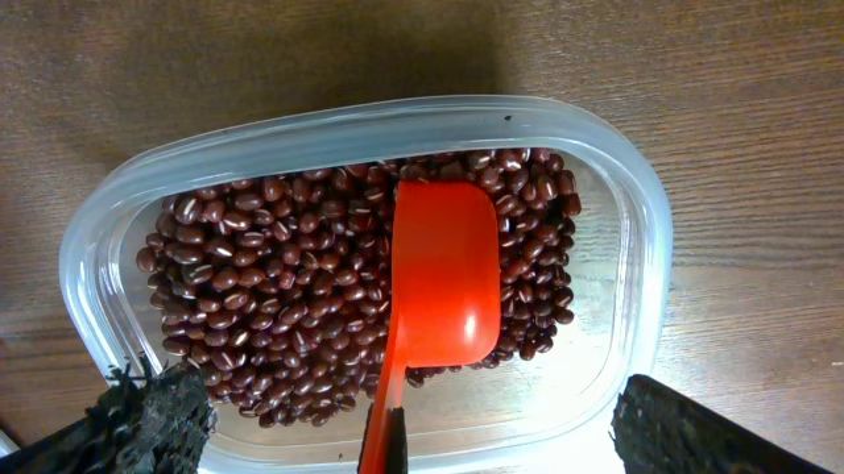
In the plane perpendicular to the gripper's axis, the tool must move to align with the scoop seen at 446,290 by 0.7 centimeters to the right and 1.1 centimeters up.
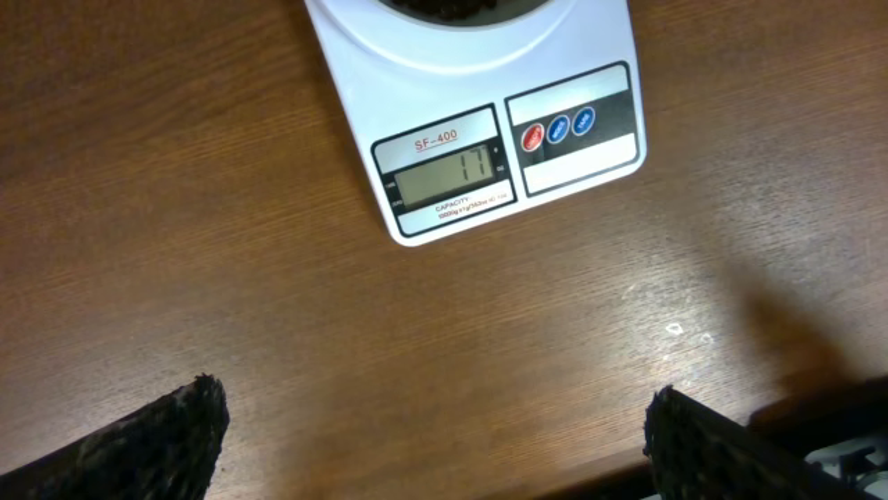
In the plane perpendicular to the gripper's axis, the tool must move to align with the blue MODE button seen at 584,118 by 7.6 centimeters to the right and 2.9 centimeters up.
